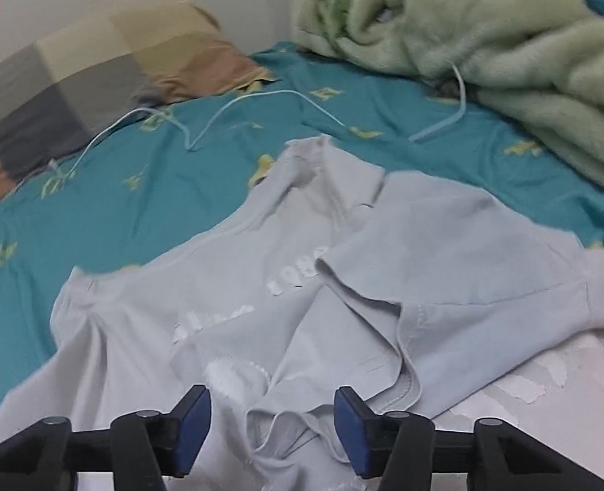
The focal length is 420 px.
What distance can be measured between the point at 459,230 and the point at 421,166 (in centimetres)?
19.2

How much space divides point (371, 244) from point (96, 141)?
0.624 meters

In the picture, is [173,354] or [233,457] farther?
[173,354]

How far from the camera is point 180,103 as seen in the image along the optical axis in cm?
75.6

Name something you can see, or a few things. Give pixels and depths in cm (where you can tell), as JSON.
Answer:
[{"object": "pillow", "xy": [87, 80], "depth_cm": 74.2}, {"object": "T-shirt", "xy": [450, 262], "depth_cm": 23.7}, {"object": "teal bed sheet", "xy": [132, 194], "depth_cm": 47.9}, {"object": "blanket", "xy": [553, 46], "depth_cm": 35.9}, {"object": "pale shirt", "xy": [325, 308]}]

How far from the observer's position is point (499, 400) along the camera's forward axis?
182 millimetres

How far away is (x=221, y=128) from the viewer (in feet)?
1.997

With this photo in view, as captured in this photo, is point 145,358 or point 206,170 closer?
point 145,358

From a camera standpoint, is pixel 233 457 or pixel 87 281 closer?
pixel 233 457

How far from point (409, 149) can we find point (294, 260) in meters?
0.237

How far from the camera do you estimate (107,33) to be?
2.626ft

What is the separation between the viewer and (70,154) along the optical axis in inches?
26.91

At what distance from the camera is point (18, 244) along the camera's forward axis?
44.6 centimetres

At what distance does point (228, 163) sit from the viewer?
1.628 feet

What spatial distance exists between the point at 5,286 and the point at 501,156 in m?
0.570

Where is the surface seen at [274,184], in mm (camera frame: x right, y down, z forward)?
(-24, -55, 378)

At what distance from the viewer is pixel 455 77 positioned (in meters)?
0.542

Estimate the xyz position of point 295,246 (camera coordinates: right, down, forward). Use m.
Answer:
(-0.005, 0.001, 0.321)
